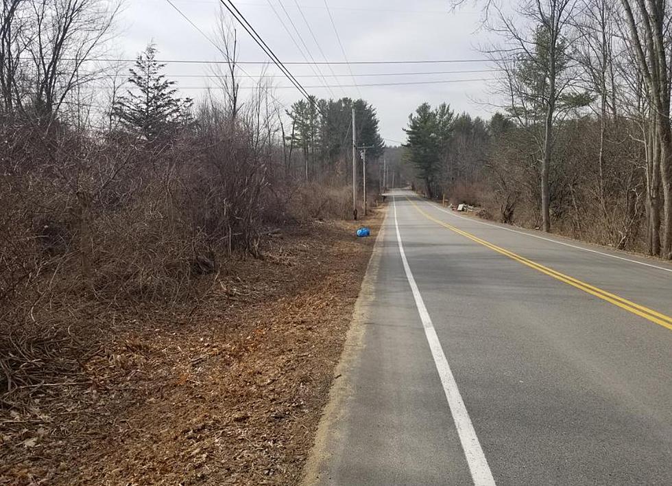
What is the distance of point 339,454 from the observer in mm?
3502

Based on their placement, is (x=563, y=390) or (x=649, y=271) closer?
(x=563, y=390)

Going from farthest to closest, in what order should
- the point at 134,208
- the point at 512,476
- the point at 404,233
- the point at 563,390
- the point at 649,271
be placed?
the point at 404,233 > the point at 649,271 > the point at 134,208 > the point at 563,390 > the point at 512,476

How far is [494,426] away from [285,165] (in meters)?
17.2

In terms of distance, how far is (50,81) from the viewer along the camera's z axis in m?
19.6

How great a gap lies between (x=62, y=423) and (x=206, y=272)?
5.78m

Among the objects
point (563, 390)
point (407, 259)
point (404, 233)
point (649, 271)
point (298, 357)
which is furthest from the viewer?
point (404, 233)

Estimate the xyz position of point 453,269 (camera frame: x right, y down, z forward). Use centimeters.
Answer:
(288, 65, 1208)

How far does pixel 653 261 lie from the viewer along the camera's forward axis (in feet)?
45.8

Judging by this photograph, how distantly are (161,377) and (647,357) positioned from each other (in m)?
5.28

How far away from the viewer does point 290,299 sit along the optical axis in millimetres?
9141

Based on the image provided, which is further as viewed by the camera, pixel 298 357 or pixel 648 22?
pixel 648 22

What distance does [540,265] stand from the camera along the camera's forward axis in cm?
1209

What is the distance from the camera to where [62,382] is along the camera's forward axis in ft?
16.4

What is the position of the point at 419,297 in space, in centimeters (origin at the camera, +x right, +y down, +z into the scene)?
(151, 99, 895)

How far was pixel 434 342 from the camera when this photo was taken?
20.1 ft

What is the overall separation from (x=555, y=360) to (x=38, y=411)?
16.8ft

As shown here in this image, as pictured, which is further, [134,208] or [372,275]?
[372,275]

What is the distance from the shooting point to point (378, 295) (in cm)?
939

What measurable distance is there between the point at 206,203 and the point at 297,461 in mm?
8549

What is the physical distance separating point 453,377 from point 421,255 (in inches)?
422

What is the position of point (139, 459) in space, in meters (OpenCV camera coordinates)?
(-1.44, 1.59, 3.62)

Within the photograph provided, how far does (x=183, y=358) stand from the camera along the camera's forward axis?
19.6 feet
